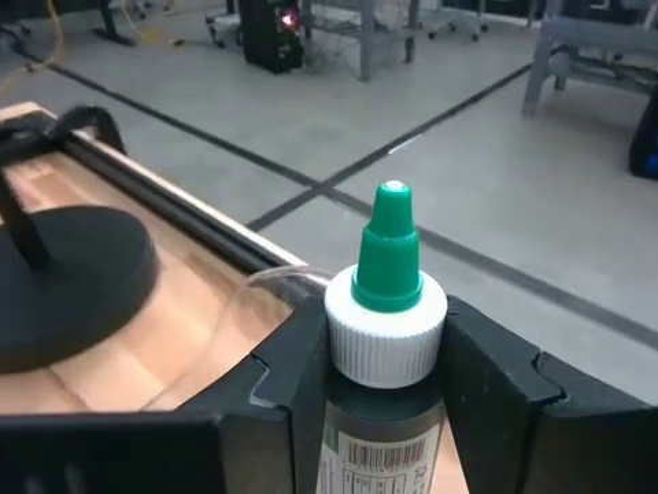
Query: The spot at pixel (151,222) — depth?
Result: It's roughly 0.41m from the lens.
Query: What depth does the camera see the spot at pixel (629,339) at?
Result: About 1.35m from the camera.
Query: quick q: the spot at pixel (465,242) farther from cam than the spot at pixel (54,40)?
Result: Nope.
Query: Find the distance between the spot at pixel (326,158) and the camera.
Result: That's 2.28m.
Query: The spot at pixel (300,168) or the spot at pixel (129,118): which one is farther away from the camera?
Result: The spot at pixel (129,118) is deeper.
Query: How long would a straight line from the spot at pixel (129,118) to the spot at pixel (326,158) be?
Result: Around 1.33m.
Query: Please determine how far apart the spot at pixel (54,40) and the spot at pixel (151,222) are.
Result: Roughly 4.68m in a straight line.
